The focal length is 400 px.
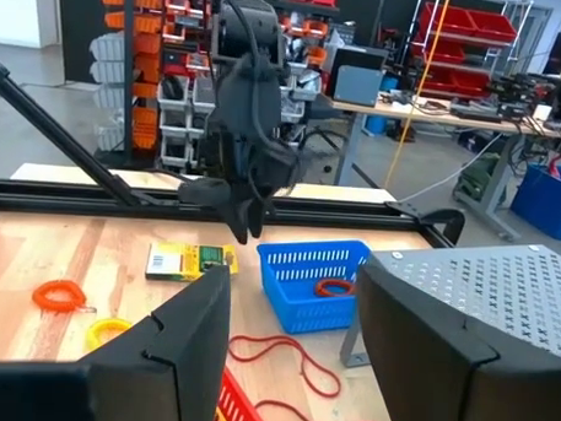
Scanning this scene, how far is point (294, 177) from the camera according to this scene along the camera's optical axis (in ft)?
1.468

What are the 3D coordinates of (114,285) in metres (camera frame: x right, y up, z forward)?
(-0.199, -0.090, 0.463)

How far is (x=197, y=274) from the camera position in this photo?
497 mm

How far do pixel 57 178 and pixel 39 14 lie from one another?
485.3 centimetres

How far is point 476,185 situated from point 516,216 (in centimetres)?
37.0

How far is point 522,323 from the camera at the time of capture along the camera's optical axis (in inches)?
12.12

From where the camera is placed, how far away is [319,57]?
2103mm

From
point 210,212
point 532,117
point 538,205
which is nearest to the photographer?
point 210,212

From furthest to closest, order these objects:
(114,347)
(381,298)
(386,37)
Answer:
(386,37) > (381,298) > (114,347)

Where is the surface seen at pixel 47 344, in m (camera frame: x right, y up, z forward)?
(-0.228, -0.131, 0.370)

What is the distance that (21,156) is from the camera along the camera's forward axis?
8.050 ft

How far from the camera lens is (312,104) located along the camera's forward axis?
7.131 feet

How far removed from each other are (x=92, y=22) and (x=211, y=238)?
3727 mm

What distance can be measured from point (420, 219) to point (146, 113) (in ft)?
7.189

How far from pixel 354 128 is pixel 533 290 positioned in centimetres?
237.4

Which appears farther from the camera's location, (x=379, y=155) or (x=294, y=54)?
(x=379, y=155)

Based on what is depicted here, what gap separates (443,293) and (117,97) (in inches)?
102.30

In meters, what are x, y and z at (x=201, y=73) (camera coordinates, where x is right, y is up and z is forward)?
(-0.416, 0.723, 2.065)

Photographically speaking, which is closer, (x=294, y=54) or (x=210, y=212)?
(x=210, y=212)

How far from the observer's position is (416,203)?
9.704 ft

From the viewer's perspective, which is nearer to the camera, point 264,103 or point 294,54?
point 264,103

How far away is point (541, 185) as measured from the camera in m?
2.935

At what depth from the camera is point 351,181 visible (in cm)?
311.8
